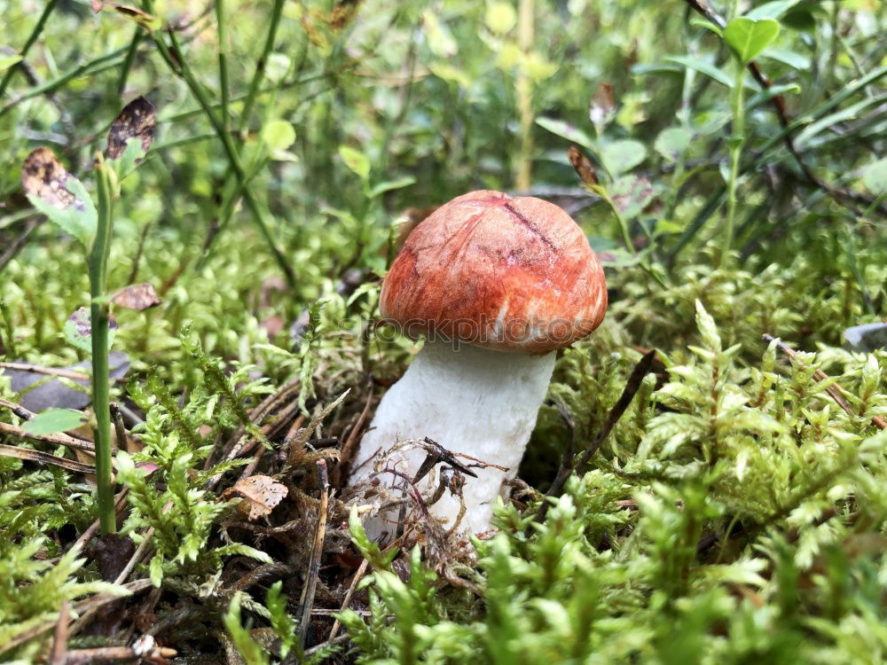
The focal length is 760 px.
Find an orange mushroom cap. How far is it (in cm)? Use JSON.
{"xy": [498, 277], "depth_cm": 18.1}
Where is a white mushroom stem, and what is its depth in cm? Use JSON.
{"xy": [458, 423], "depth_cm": 20.3}
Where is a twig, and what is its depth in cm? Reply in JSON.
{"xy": [315, 555], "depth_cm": 17.6}
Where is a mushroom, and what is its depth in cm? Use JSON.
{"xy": [478, 342], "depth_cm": 18.6}
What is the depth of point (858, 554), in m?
0.130
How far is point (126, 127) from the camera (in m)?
0.150
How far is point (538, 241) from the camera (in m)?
0.187
